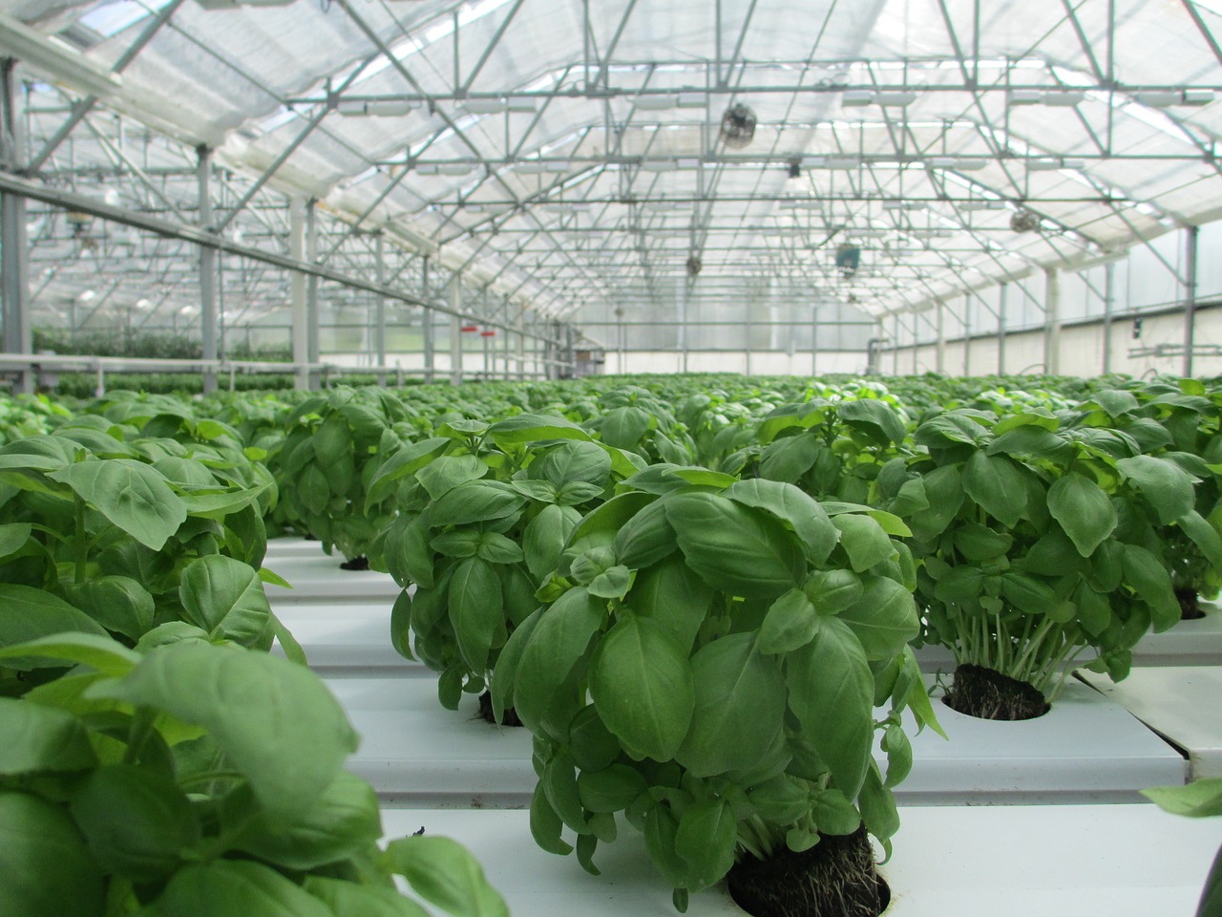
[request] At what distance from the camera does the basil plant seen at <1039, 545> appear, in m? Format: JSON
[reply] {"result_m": 0.583}
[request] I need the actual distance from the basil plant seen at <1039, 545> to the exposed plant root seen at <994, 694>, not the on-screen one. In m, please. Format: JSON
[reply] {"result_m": 0.095}
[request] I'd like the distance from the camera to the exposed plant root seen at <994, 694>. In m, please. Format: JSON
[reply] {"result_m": 0.631}
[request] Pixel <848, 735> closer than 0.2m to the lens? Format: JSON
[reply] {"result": false}
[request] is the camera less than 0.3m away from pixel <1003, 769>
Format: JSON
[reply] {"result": false}
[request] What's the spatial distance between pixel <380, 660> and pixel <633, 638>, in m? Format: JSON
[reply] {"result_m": 0.352}
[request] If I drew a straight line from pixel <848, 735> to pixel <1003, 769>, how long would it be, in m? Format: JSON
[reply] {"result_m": 0.215}
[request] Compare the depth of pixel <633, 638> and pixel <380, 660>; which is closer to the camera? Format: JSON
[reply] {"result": "pixel <633, 638>"}
